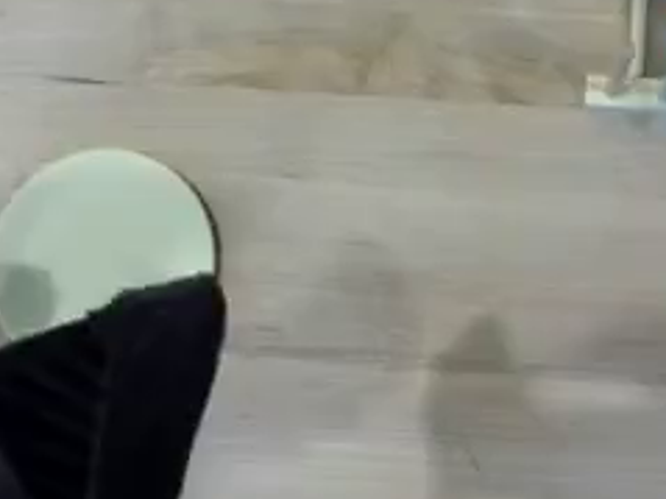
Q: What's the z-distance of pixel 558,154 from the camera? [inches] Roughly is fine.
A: 20
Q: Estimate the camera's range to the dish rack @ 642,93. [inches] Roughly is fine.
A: 19
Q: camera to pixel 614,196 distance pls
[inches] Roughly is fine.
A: 20
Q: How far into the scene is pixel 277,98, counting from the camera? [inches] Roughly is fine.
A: 21
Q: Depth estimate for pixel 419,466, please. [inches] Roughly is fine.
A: 20
